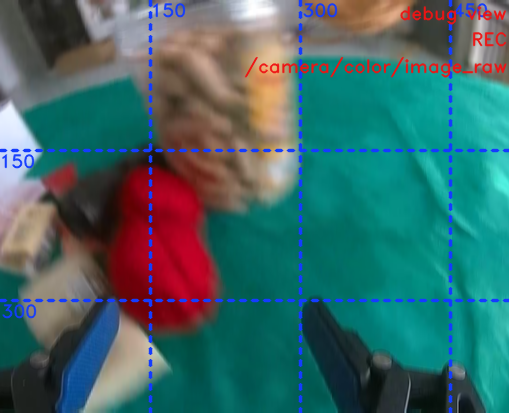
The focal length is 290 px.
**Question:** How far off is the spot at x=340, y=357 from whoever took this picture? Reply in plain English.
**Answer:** It's roughly 75 mm from the lens.

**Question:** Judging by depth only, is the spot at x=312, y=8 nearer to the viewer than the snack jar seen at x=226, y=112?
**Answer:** no

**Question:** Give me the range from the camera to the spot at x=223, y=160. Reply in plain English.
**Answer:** The depth is 184 mm.

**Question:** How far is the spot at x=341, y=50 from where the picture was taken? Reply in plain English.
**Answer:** Roughly 1695 mm from the viewpoint.

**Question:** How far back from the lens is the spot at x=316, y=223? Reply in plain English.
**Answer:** I'd say 204 mm.

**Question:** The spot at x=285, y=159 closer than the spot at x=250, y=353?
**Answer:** no

